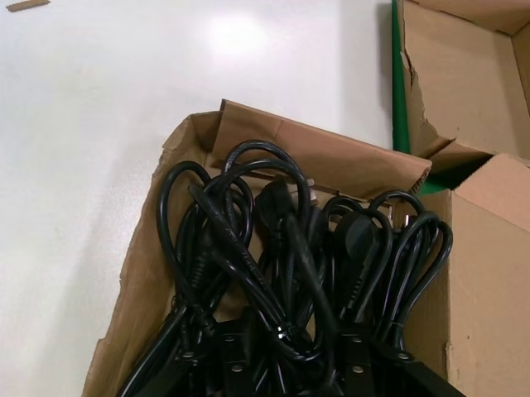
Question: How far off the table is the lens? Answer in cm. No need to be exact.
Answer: The camera is at 25 centimetres.

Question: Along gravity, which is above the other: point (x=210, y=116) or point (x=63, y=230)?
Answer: Point (x=210, y=116) is higher.

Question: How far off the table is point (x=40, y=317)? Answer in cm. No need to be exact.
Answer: Its height is 0 centimetres.

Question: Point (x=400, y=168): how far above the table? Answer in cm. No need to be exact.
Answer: It's 4 centimetres up.

